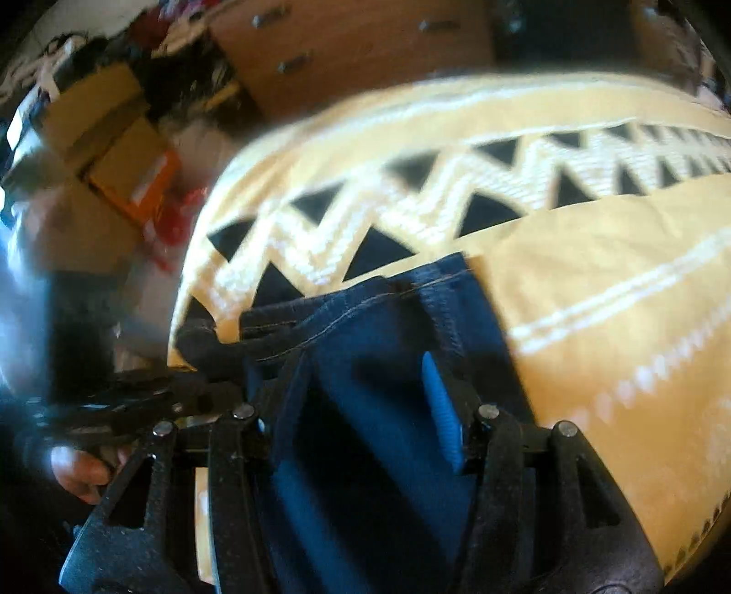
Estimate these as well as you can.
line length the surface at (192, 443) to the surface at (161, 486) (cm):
2.1
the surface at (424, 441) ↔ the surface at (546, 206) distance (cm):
12.8
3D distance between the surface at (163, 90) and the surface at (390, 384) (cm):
107.5
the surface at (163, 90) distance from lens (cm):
57.3
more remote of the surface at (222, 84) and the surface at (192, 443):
surface at (222, 84)
